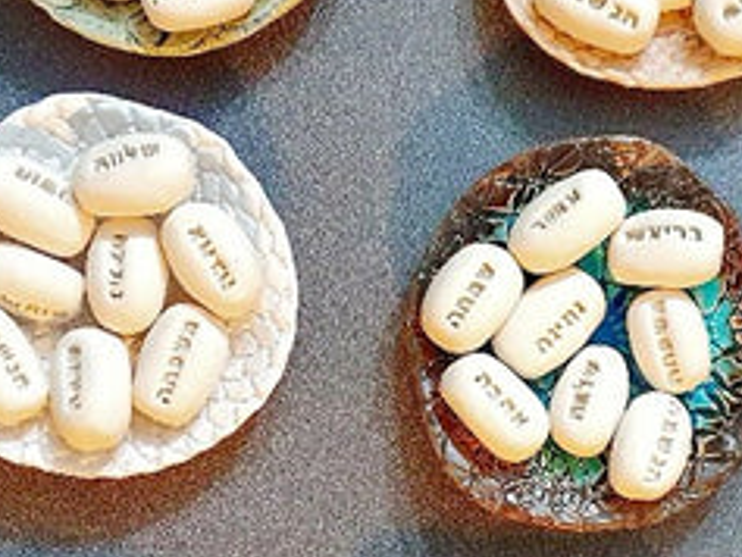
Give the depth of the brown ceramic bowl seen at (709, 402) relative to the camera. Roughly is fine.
29 in
